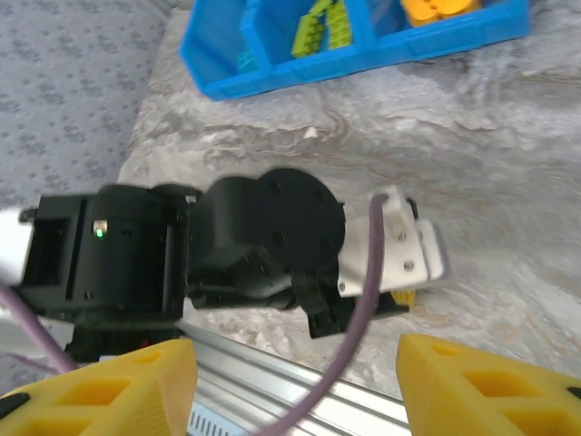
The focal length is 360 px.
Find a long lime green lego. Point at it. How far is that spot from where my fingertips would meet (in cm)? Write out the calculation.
Where the fingertips would meet: pixel (295, 352), depth ~ 9.3 cm
Long lime green lego: pixel (310, 34), depth ~ 50.2 cm
Forward = object depth - fingertip depth = 50.2 - 9.3 = 40.9 cm
Right of the fingertips ~ 2.5 cm
Down from the fingertips ~ -29.8 cm
Straight-line distance = sqrt(forward**2 + right**2 + down**2) = sqrt(40.9**2 + 2.5**2 + (-29.8)**2) = 50.7 cm
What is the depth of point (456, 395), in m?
0.062
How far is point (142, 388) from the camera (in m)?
0.066
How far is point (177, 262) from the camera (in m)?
0.209
